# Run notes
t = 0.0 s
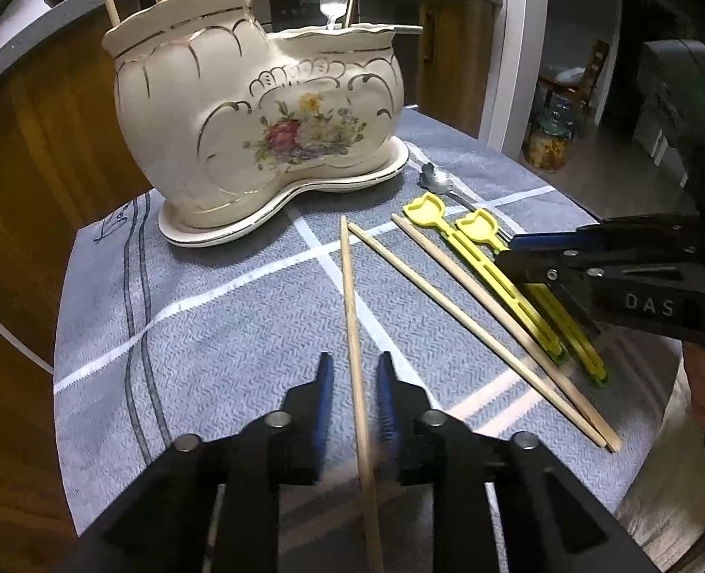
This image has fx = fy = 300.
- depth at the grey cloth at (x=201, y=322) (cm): 14.6
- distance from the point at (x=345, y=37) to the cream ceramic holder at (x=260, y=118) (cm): 6.2
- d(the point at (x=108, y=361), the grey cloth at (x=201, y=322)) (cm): 7.0
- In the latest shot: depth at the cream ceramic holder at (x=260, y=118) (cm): 12.4
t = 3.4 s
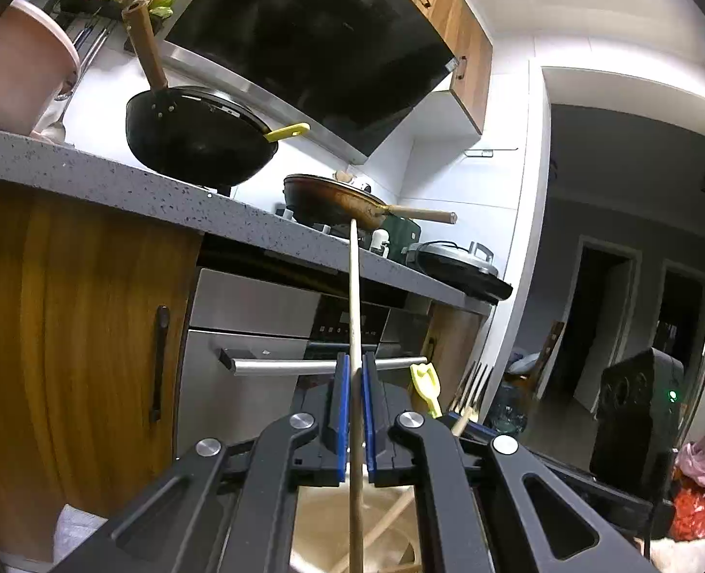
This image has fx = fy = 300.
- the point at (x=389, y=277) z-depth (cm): 53.6
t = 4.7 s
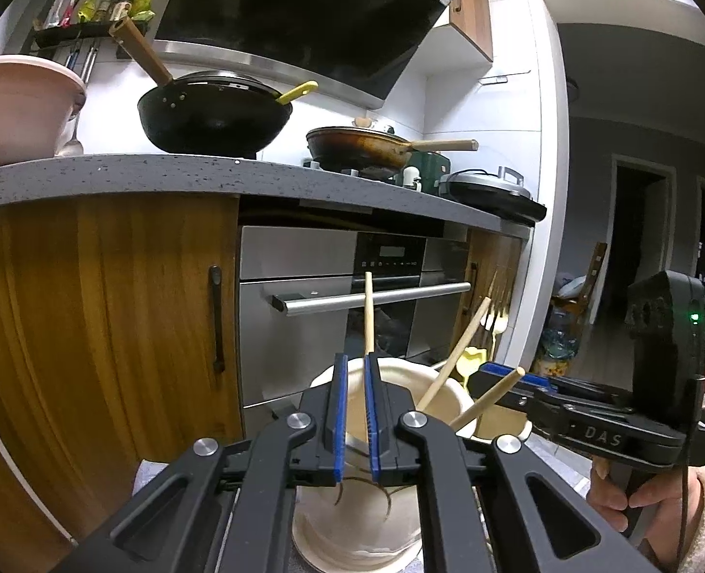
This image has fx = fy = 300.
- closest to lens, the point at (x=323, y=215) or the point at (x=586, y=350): point at (x=323, y=215)
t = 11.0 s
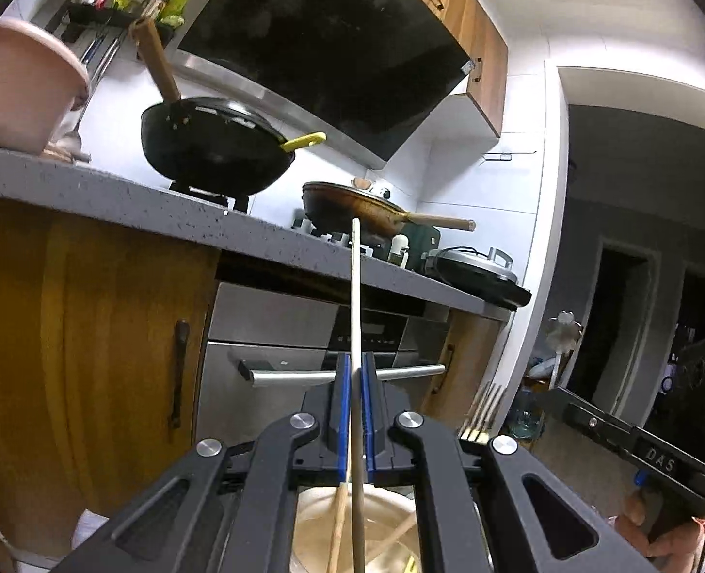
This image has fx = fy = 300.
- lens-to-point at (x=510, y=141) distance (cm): 108.5
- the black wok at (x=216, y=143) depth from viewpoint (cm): 42.5
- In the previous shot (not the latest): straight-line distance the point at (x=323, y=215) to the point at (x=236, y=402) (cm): 33.7
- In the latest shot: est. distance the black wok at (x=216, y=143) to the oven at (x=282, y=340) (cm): 34.4
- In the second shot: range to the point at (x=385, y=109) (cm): 98.5
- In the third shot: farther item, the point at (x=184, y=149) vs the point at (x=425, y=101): point at (x=425, y=101)
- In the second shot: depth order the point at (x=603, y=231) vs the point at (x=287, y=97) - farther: point at (x=603, y=231)
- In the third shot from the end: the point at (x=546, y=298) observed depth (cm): 294.8
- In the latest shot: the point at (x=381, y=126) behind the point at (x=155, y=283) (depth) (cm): 72.0
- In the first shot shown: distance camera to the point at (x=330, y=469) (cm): 10.2
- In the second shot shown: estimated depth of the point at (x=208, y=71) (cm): 63.5
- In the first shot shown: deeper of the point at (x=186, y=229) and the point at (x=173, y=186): point at (x=186, y=229)
